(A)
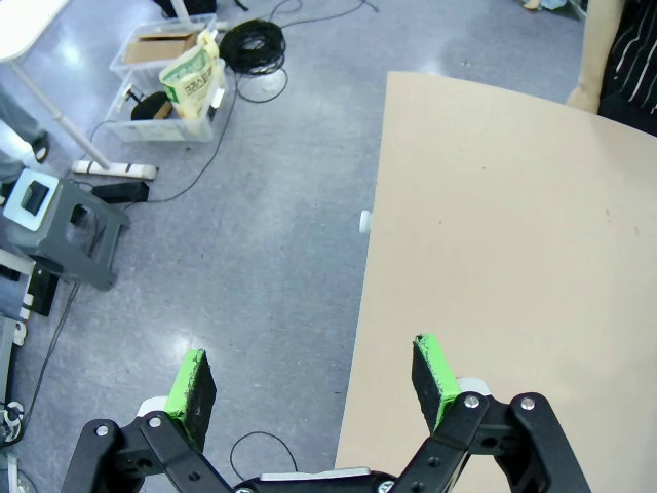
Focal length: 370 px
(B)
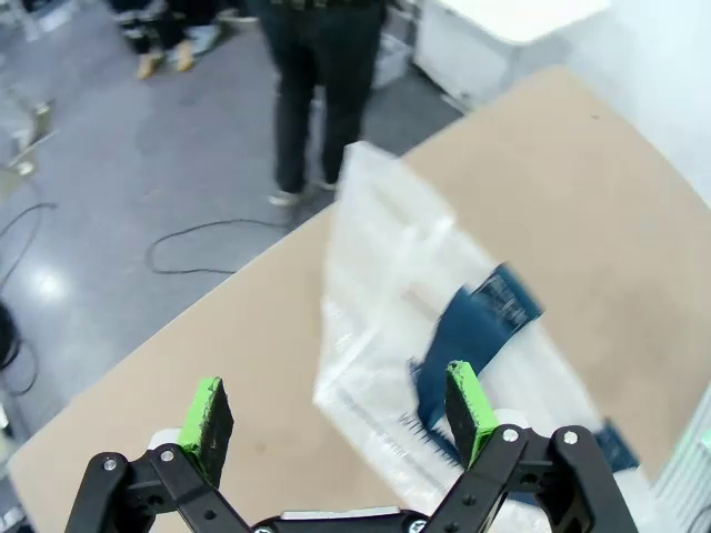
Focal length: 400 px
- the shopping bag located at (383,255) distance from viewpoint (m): 0.3
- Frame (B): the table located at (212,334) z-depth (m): 0.5
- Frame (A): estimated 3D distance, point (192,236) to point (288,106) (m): 0.7
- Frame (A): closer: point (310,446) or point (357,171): point (310,446)
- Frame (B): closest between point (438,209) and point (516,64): point (438,209)
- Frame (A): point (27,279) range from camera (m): 1.5
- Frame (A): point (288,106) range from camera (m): 1.6
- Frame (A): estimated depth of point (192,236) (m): 1.4
